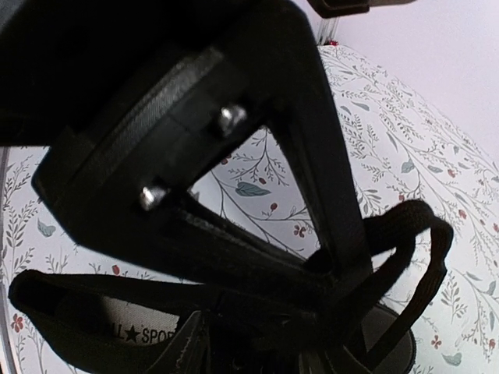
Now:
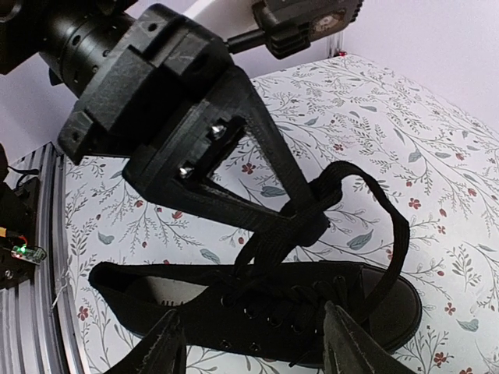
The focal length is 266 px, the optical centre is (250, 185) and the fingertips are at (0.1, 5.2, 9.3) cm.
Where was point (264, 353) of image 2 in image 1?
out of view
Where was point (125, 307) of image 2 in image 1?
[61, 337]
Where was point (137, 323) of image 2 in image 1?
[79, 360]
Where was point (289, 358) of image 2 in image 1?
out of view
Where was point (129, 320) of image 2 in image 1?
[67, 354]
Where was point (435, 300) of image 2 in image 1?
[422, 332]
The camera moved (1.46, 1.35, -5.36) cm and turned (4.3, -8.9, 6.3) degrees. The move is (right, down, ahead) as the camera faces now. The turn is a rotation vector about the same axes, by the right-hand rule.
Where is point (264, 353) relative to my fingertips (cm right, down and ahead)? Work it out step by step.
In image 1: out of view, so can't triangulate
Estimated depth ≈ 15.1 cm
Right of the camera ≈ 0.9 cm
Down from the camera ≈ 11.0 cm
From the fingertips = (right, down, depth) - fingertips = (0.9, 11.0, 15.1) - (0.1, 5.2, 9.3) = (0.8, 5.8, 5.8) cm
Between the fingers? no
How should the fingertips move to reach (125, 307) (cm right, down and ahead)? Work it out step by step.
In image 1: (61, 337)
Lens distortion: too large to triangulate
Estimated depth ≈ 15.8 cm
Right of the camera ≈ -8.7 cm
Down from the camera ≈ 8.5 cm
From the fingertips = (right, down, depth) - fingertips = (-8.7, 8.5, 15.8) - (0.1, 5.2, 9.3) = (-8.8, 3.3, 6.5) cm
Between the fingers? no
